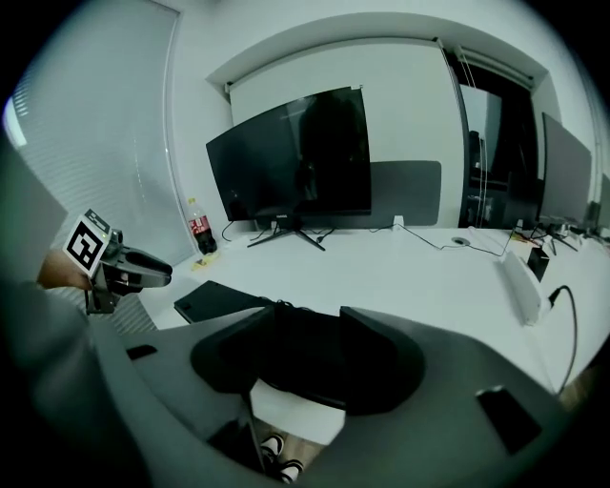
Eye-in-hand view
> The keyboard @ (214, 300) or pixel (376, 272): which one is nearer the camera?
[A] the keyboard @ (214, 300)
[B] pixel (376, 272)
[A]
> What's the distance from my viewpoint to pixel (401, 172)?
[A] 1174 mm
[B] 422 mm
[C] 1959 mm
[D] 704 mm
[B]
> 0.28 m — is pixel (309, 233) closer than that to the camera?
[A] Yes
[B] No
[B]
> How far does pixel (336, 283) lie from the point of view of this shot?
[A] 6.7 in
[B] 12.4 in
[B]
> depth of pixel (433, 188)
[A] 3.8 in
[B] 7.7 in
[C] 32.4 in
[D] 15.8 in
[D]
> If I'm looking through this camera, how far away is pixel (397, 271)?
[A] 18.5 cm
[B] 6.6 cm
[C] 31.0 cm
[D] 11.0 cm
[C]
